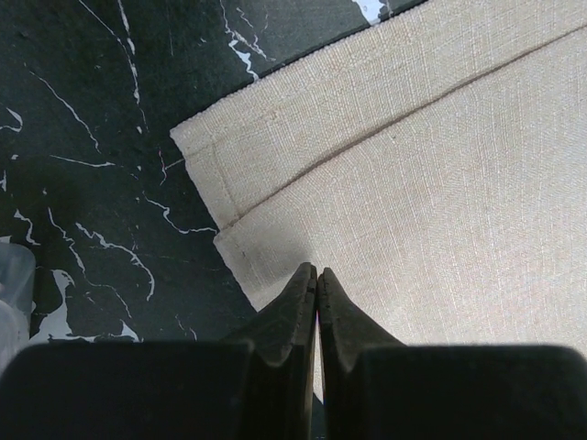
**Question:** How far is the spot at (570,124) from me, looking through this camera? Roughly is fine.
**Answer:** 16 cm

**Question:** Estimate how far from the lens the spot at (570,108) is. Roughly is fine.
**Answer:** 15 cm

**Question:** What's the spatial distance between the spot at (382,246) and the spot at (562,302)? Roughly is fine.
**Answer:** 13 cm

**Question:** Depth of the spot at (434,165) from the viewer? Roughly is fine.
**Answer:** 15 cm

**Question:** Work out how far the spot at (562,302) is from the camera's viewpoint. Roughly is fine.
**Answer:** 21 cm

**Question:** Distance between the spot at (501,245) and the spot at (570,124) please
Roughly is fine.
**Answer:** 6 cm

